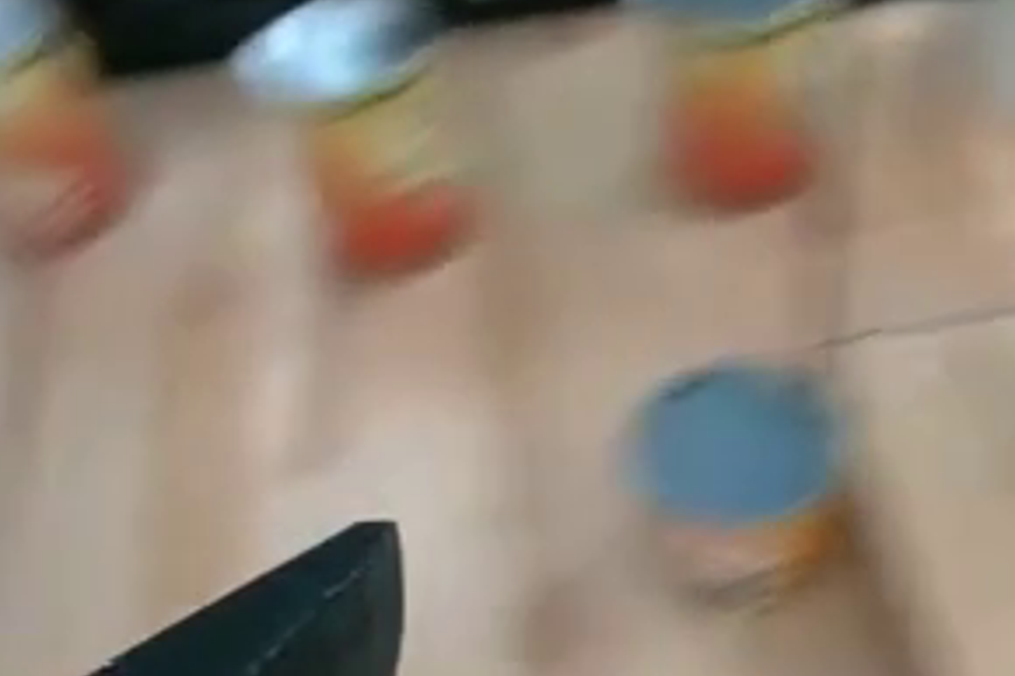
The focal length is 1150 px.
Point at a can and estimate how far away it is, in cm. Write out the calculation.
Pixel: (334, 64)
Opposite edges: (311, 0), (450, 251)
Apparent size = sqrt((450 - 311)**2 + (251 - 0)**2) = 287 px
Actual size ~ 11.3 cm
Distance = focal length * actual size / apparent size = 1150 * 11.3 / 287 = 45.3 cm
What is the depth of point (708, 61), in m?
0.448
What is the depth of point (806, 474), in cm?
34.8
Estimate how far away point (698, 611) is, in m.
0.381
